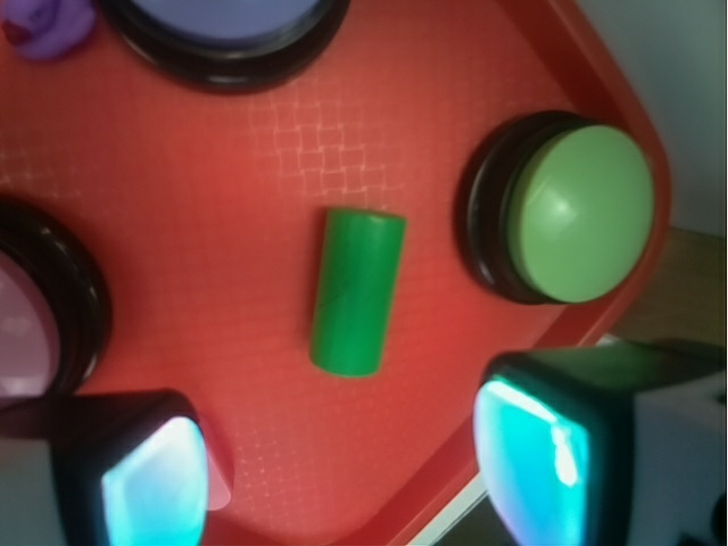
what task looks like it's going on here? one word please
grasping
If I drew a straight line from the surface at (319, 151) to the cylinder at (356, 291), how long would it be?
5.6 centimetres
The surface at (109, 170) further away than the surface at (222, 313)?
No
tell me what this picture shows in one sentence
a green cylinder lies on a red textured tray with some domed, black-based buttons and a small purple toy around it, and two gripper fingers show at the bottom.
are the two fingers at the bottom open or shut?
they're open, with a wide gap between them.
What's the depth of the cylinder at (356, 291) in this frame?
13.1 centimetres
